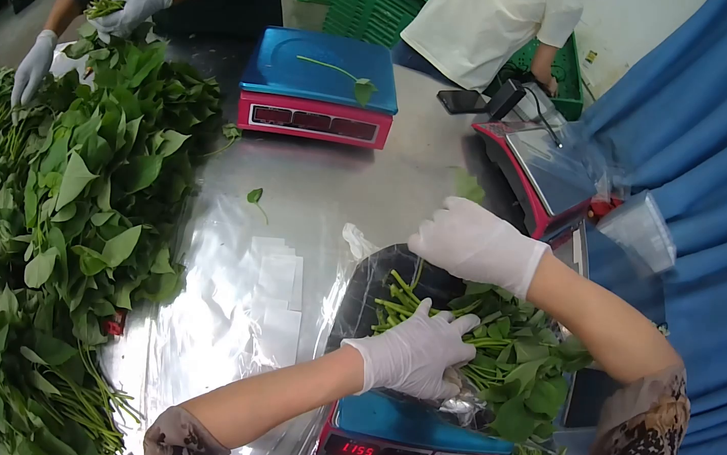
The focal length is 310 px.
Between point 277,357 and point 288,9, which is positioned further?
point 288,9

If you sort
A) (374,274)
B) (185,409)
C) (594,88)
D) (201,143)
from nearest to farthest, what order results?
(185,409) → (374,274) → (201,143) → (594,88)

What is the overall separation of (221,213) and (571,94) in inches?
56.36

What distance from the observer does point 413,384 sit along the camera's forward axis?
0.901ft

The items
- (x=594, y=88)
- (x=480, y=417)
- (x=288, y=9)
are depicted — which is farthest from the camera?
(x=288, y=9)

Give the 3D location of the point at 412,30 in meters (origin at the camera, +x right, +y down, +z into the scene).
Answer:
(0.137, -0.558, 0.747)

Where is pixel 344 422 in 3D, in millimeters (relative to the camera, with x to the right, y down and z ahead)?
(-23, 230, 316)

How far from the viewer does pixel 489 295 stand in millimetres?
382

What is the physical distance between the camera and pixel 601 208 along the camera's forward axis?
760mm

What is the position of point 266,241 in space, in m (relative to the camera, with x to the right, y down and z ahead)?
(-0.158, 0.022, 0.489)

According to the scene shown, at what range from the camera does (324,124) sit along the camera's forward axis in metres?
0.56

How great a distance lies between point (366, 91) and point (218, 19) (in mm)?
514

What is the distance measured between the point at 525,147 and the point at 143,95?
0.76 m

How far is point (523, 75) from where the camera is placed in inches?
43.04

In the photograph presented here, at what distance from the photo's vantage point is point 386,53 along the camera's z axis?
609 millimetres

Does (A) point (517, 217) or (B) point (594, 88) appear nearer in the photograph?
(A) point (517, 217)

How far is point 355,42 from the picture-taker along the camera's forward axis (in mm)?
594

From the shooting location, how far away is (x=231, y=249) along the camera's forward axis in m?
0.47

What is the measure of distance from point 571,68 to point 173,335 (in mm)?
1544

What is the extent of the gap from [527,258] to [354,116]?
418 millimetres

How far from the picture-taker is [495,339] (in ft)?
1.12

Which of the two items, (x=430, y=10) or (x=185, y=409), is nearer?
(x=185, y=409)

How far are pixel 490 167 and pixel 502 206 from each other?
0.329ft
